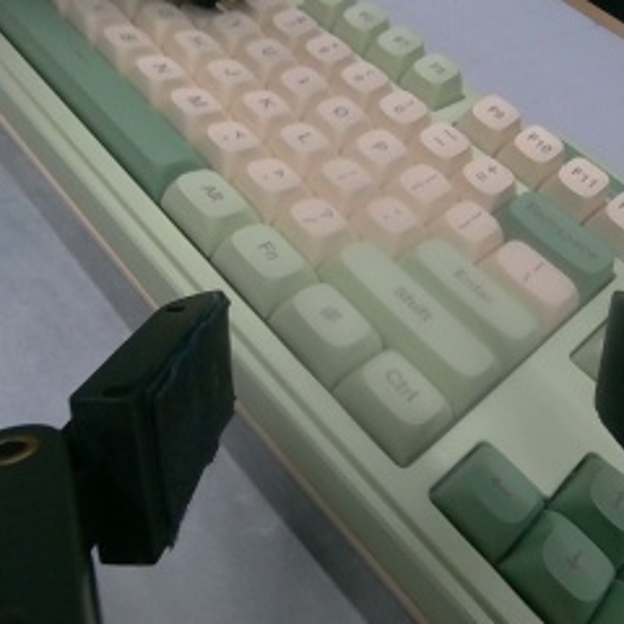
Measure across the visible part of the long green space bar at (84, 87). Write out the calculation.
True size ≈ 1.7 cm
Endpoints: (68, 104), (109, 65)
Size in the image = √((109 - 68)² + (104 - 65)²) = 57 px
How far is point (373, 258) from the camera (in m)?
0.14
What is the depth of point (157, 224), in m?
0.14
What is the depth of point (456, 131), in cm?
18.4
